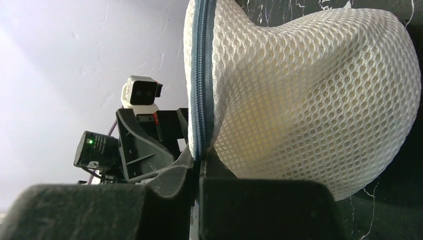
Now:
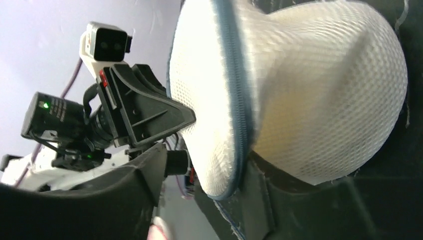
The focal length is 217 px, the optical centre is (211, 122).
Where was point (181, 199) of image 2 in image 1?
hidden
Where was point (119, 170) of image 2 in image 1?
on the gripper
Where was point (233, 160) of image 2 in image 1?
moved
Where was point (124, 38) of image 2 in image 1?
moved
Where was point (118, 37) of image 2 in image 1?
moved
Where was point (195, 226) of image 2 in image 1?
out of view
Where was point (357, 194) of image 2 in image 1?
on the gripper
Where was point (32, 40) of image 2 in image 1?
[77, 69]
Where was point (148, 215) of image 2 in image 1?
on the gripper
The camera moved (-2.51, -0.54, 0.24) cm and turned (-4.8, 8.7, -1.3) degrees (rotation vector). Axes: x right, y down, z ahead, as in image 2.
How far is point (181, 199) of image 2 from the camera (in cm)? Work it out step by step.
In image 1: hidden, so can't triangulate
Depth by eye ≈ 63.5 cm
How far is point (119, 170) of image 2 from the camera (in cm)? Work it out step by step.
In image 1: it moves with the camera, so can't triangulate
Depth by eye ≈ 9.6 cm
